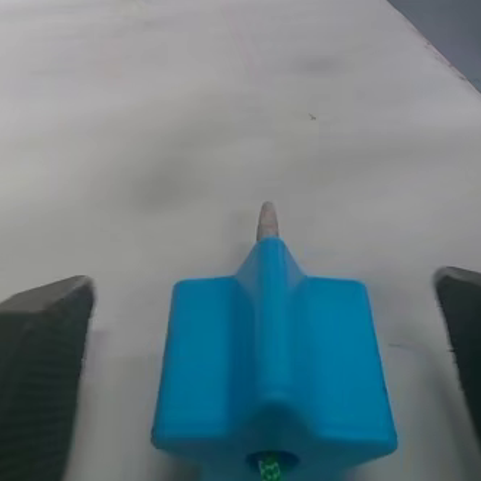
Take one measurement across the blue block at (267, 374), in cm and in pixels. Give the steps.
True size ≈ 3.8 cm
Endpoints: (183, 281), (353, 468)
Size in the image = √((353 - 183)² + (468 - 281)²) = 253 px
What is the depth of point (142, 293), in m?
0.119
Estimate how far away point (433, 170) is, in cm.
14.4
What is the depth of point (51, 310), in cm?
8.8
